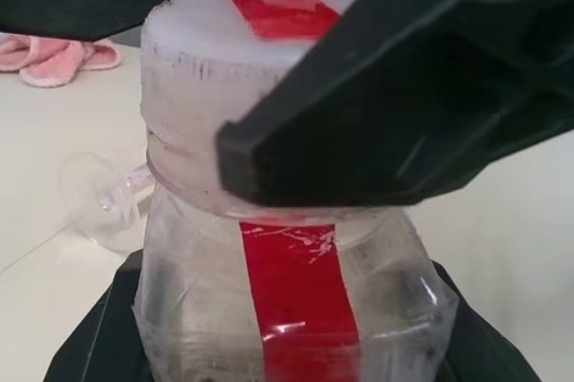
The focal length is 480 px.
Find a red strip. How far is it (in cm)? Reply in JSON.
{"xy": [307, 322], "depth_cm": 5.6}
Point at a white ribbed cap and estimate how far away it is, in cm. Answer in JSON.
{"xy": [207, 69], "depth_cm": 5.6}
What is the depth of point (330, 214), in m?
0.059
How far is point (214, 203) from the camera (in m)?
0.060
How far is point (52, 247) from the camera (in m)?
0.323
